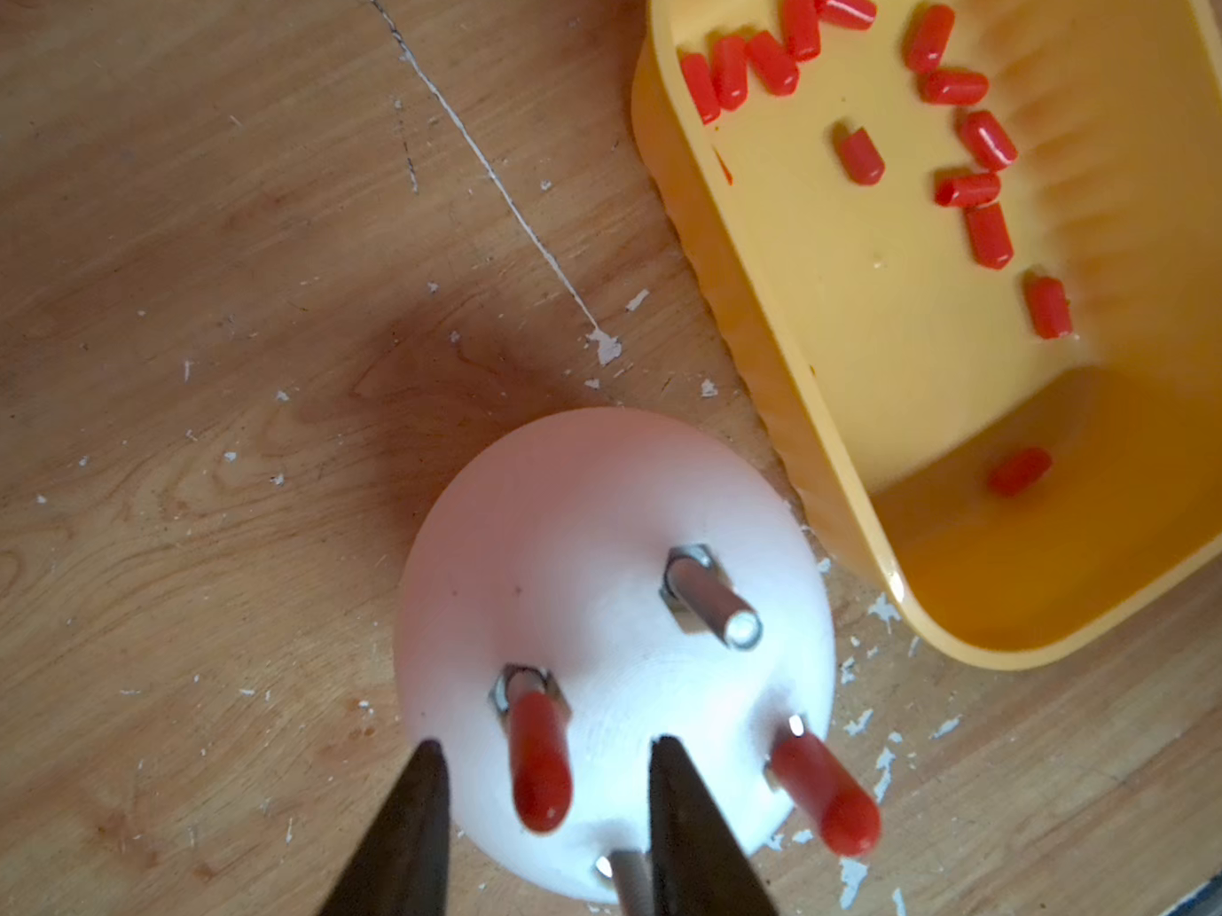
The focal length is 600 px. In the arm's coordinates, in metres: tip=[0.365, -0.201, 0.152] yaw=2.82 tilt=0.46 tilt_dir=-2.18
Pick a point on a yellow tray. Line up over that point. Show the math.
Yellow tray: pixel (902, 376)
Going straight down, the gripper lands at: (542, 764)
Gap right in the image: about 0.165 m
Gap up in the image: about 0.067 m
Image right, in the arm's axes = (cos(yaw), sin(yaw)) = (cos(2.82), sin(2.82)) = (-0.949, 0.316)
Image up, in the arm's axes = (-sin(yaw), cos(yaw)) = (-0.316, -0.949)
Move = gap right * image right + gap up * image up = 0.165 * (-0.949, 0.316) + 0.067 * (-0.316, -0.949) = (-0.178, -0.011) m
Target = tip + move = (0.365, -0.201) + (-0.178, -0.011) = (0.187, -0.212) m
Length of the move = sqrt((-0.178)^2 + (-0.011)^2) = 0.178 m
Lined up before moving (within 0.02 m)? 0.178 >= 0.02, so no
